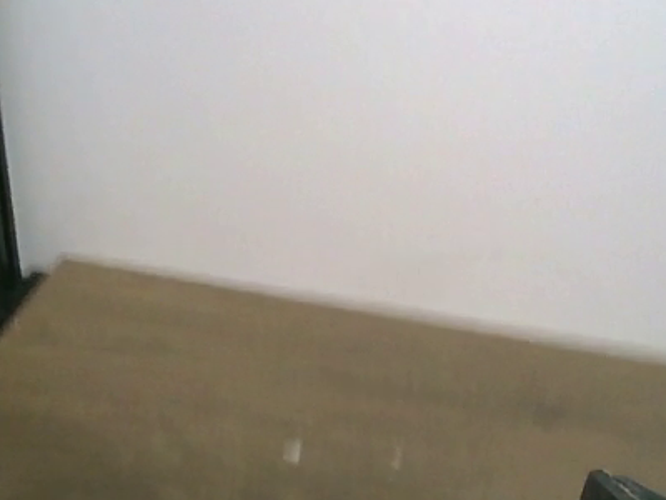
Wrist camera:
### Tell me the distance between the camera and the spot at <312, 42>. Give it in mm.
431 mm

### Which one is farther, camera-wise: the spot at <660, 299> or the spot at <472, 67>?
the spot at <660, 299>

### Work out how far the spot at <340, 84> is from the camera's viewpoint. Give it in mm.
445 mm

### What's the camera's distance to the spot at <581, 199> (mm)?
480 mm

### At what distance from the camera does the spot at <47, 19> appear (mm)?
431 mm

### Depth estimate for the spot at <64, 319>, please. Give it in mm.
438 mm

